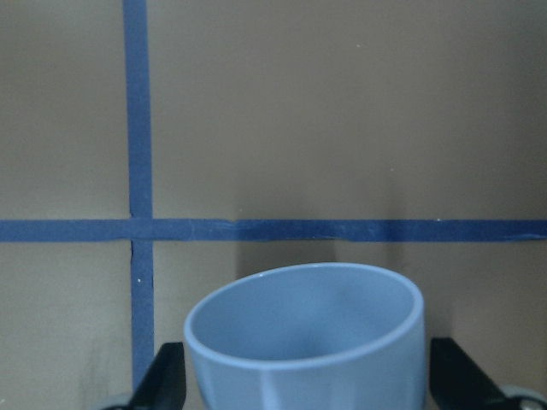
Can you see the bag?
no
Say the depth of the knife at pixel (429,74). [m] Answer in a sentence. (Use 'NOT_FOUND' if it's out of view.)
NOT_FOUND
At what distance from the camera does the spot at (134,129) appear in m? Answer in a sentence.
Measured from the camera, the spot at (134,129) is 0.173 m away.
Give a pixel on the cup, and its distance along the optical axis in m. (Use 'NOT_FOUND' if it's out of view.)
(305,336), 0.167 m
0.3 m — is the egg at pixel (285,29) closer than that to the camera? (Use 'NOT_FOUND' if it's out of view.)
NOT_FOUND
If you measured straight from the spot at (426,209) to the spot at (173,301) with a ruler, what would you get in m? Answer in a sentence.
Going straight from the spot at (426,209) to the spot at (173,301) covers 0.120 m.
